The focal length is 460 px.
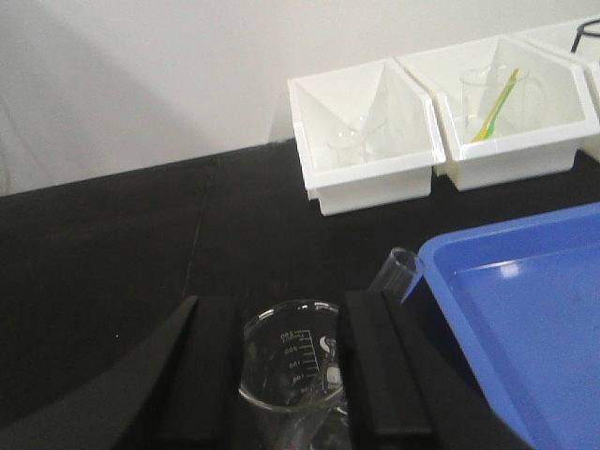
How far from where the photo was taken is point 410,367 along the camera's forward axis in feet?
0.262

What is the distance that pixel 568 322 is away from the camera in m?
0.354

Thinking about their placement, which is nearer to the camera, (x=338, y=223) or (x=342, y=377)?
(x=342, y=377)

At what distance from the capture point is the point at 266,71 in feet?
2.387

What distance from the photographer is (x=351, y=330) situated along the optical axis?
0.092 meters

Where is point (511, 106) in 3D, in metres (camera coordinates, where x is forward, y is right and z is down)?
(0.564, 0.269, -0.120)

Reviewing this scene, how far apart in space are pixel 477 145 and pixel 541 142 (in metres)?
0.065

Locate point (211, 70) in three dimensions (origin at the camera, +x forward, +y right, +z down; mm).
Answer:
(724, -123, -210)

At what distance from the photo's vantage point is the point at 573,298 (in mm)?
373

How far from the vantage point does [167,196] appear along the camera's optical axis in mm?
687

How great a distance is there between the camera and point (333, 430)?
302mm

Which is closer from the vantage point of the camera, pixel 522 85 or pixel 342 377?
pixel 342 377

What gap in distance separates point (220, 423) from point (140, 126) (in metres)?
0.753

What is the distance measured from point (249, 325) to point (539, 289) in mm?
256

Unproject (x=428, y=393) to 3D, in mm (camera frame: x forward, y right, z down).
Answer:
(73, 22, 30)

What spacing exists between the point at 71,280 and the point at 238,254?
0.666ft

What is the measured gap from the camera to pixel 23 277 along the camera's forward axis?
0.577 m

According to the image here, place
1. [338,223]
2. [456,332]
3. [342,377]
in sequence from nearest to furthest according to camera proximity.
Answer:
[342,377] < [456,332] < [338,223]

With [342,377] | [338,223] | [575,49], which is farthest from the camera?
[575,49]

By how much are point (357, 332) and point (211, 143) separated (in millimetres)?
723

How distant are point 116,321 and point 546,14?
728mm

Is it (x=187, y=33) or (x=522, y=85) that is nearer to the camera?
(x=522, y=85)

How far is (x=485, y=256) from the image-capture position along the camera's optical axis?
0.419 m
